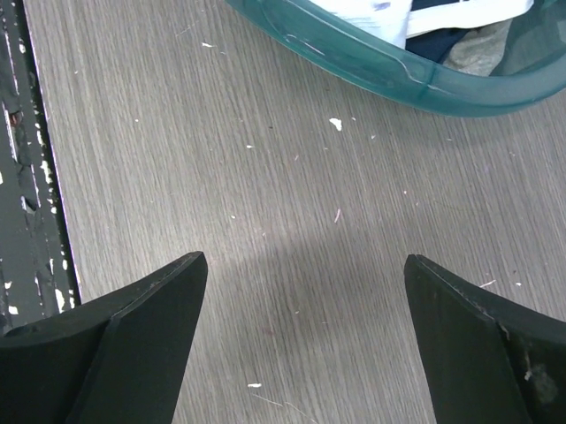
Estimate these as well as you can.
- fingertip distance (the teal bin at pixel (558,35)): 0.205 m
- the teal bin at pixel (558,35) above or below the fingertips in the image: above
